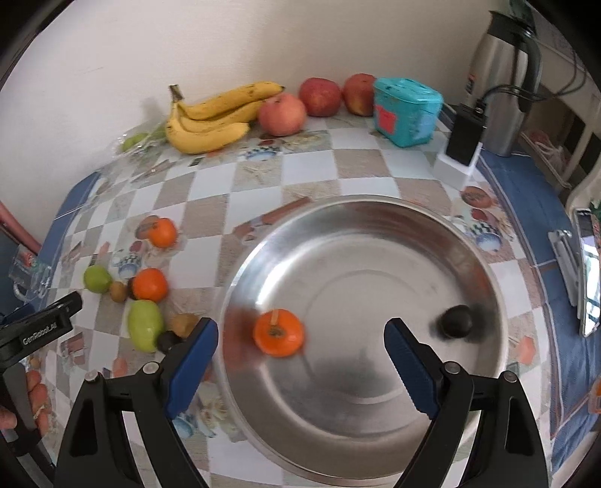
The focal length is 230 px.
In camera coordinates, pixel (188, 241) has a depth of 24.6cm.
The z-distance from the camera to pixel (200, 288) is 21.6cm.
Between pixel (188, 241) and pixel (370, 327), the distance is 21.3cm.
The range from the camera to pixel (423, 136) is 25.9cm.
